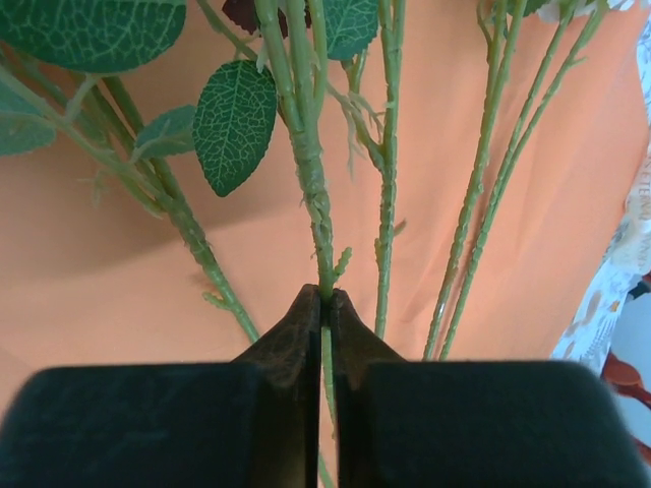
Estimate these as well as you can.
Operator: Is the point at (357, 227) farther from the camera than the paper at pixel (102, 264), or is it the other way around?
Robot: point at (357, 227)
Operator: How far back from the lens is the point at (312, 186) in inches?
Robot: 4.5
Operator: What distance is the point at (406, 109) from the camera at in inches?
Robot: 7.4
Operator: closer to camera: the point at (490, 90) or the point at (182, 181)?
Robot: point at (182, 181)
Operator: Give the 3D distance separating the point at (406, 109) and the paper at pixel (102, 264). Report lengths in inches.
Robot: 5.7
Operator: whether the point at (274, 236) is farther from the viewer than the point at (583, 255)
Return a boolean.
Robot: false
Operator: If you measured straight from the point at (312, 186) to the point at (357, 227) with a ruler, what would you get in inches?
Robot: 3.2
Operator: Straight-line distance, the point at (182, 181) to the point at (490, 90) in inches?
Robot: 6.8
